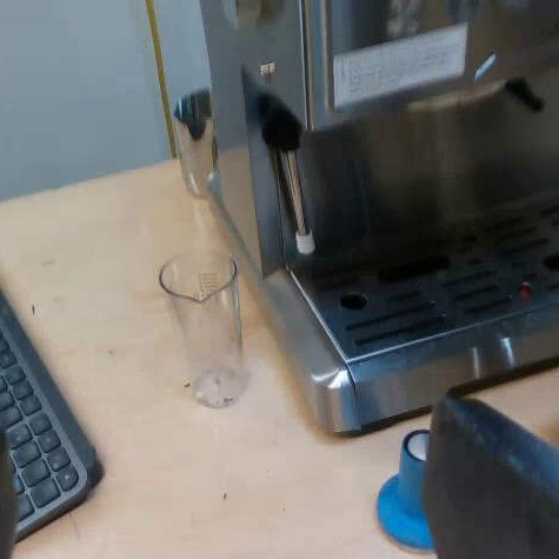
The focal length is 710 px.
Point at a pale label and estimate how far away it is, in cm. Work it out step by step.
Position in the image: (397, 59)
Edge pixels: (333, 83), (466, 48)
Apparent size = √((466 − 333)² + (83 − 48)²) = 138 px
Real size ≈ 6.9 cm
Depth = focal length × real size / apparent size = 710 × 6.9 / 138 = 35.5 cm
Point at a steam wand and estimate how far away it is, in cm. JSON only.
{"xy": [295, 200], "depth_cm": 50.5}
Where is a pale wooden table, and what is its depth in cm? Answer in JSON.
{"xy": [110, 224], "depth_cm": 74.5}
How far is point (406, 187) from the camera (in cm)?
53.7
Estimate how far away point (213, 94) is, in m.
0.57
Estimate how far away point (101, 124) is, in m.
1.05
